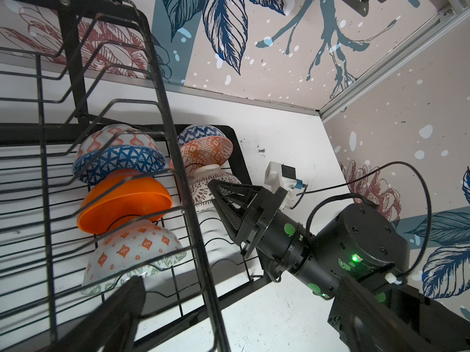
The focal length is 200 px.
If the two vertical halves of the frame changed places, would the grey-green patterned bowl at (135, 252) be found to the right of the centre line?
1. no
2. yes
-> 2
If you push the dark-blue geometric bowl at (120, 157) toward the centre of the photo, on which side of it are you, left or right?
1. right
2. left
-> 2
